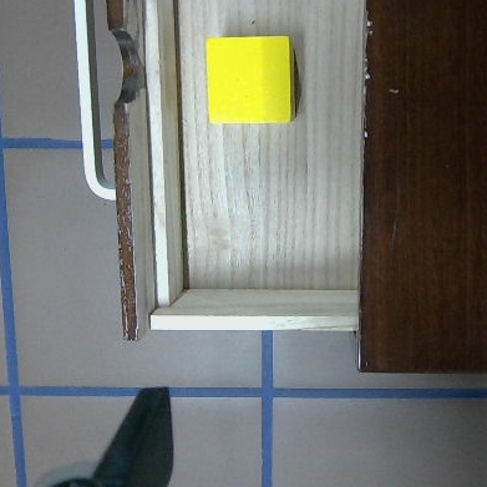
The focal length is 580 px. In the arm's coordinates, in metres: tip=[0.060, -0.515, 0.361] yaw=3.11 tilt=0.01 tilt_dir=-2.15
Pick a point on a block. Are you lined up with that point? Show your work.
Block: at (249, 69)
Spot straight below the gripper: (317, 237)
Gap right in the picture: about -0.039 m
Gap up in the picture: about 0.111 m
Picture right, in the arm's axes = (cos(yaw), sin(yaw)) = (cos(3.11), sin(3.11)) = (-1.000, 0.032)
Picture up, in the arm's axes = (-sin(yaw), cos(yaw)) = (-0.032, -1.000)
Move = gap right * picture right + gap up * picture up = -0.039 * (-1.000, 0.032) + 0.111 * (-0.032, -1.000) = (0.035, -0.112) m
Target = tip + move = (0.060, -0.515) + (0.035, -0.112) = (0.095, -0.627) m
Length of the move = sqrt(0.035^2 + (-0.112)^2) = 0.117 m
Lined up (within 0.02 m)? 0.117 >= 0.02, so no
